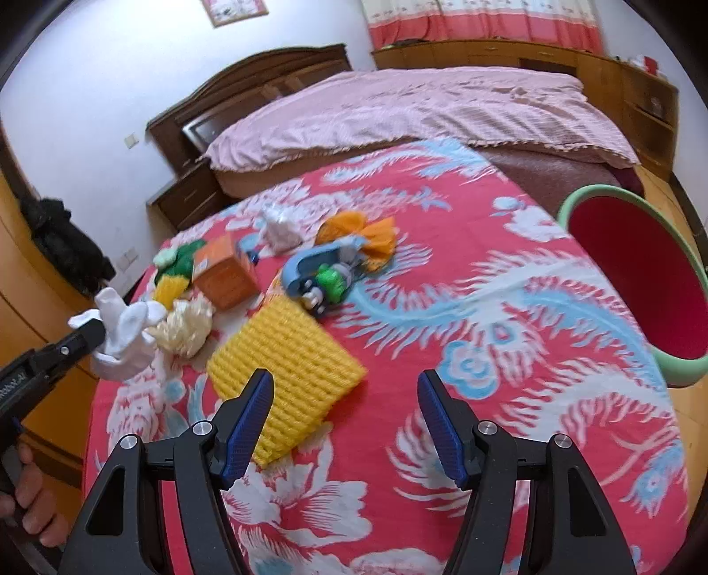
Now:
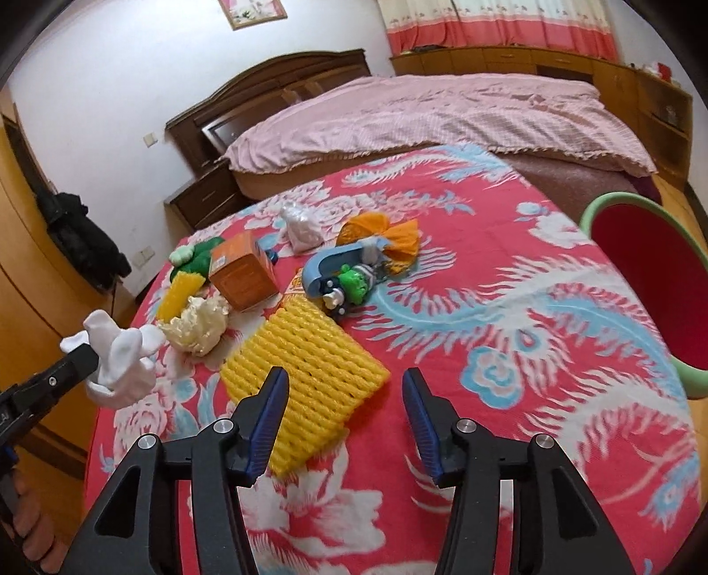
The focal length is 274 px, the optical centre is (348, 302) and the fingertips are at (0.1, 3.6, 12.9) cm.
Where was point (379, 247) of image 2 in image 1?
[356, 246]
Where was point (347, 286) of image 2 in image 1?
[325, 285]
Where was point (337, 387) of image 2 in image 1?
[316, 383]
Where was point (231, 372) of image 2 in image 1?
[217, 367]
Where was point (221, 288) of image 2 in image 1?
[205, 290]
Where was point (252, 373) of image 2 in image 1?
[237, 370]
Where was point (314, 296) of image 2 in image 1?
[294, 296]
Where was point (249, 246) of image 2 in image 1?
[230, 248]
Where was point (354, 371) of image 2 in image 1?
[333, 368]
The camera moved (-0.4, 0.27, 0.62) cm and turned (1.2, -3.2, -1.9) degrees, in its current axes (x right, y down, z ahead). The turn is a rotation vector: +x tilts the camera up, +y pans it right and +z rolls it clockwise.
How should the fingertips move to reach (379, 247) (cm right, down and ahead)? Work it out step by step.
Same point in image 1: (356, 246)
Lens distortion: small
Corrected for the turn = (356, 246) rotated by (-1.2, 3.2, 1.9) degrees = (373, 252)
Shift in x = 373 - 379 = -6 px, too small to triangulate
Estimated depth: about 19.0 cm
Right of the camera = (x - centre x) * depth / focal length = (379 - 348) * 19.0 / 274 = 2.1 cm
Down from the camera = (y - centre y) * depth / focal length = (247 - 302) * 19.0 / 274 = -3.8 cm
Offset = (right, down, depth) - fingertips = (2.1, -3.8, 19.0) - (0.1, 3.6, 12.9) = (2.0, -7.4, 6.1) cm
Would the fingertips close on that exact spot? no
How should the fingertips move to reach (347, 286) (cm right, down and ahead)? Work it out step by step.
Same point in image 1: (325, 285)
Lens distortion: small
Corrected for the turn = (325, 285) rotated by (-1.2, 3.2, 1.9) degrees = (341, 290)
Shift in x = 341 - 347 = -6 px, too small to triangulate
Estimated depth: about 17.8 cm
Right of the camera = (x - centre x) * depth / focal length = (347 - 348) * 17.8 / 274 = -0.1 cm
Down from the camera = (y - centre y) * depth / focal length = (286 - 302) * 17.8 / 274 = -1.0 cm
Offset = (right, down, depth) - fingertips = (-0.1, -1.0, 17.8) - (0.1, 3.6, 12.9) = (-0.2, -4.6, 4.9) cm
Would the fingertips close on that exact spot? no
